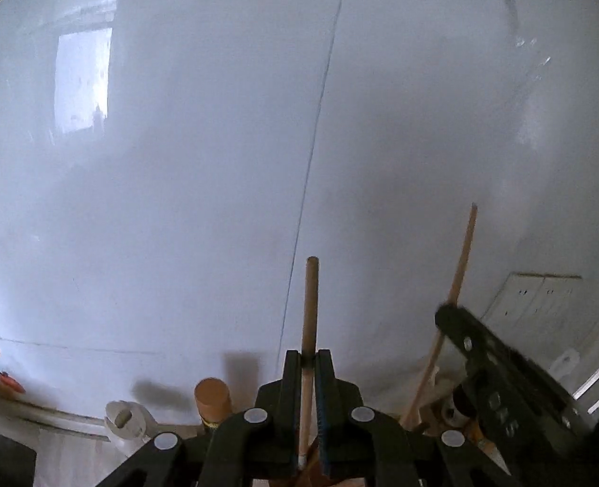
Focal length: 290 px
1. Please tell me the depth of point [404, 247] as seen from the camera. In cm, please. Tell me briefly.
Seen from the camera, point [404, 247] lies at a depth of 24.2 centimeters.
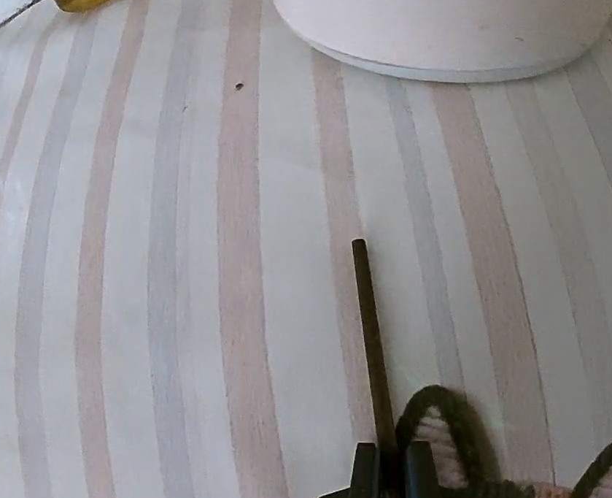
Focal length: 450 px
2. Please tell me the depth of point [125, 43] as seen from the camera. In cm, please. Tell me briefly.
Seen from the camera, point [125, 43] lies at a depth of 21.7 centimeters.
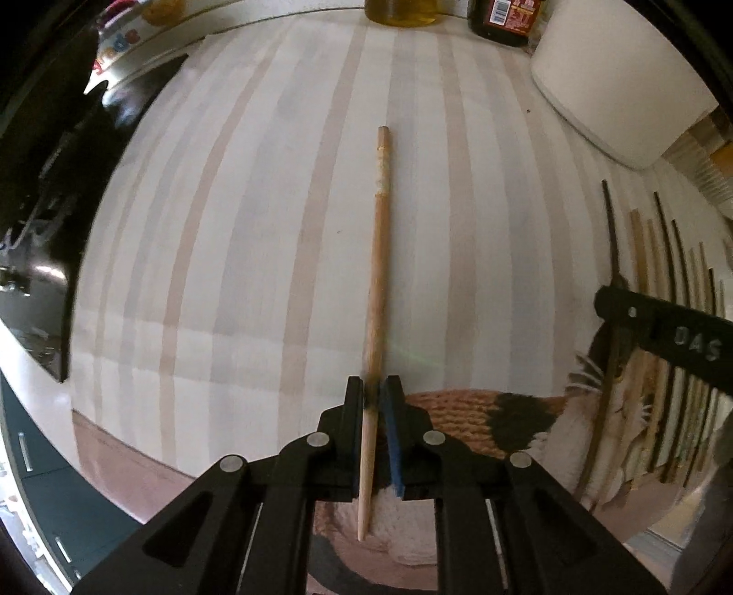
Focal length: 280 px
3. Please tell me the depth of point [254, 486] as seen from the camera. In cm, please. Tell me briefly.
Seen from the camera, point [254, 486] lies at a depth of 6.1 centimeters.
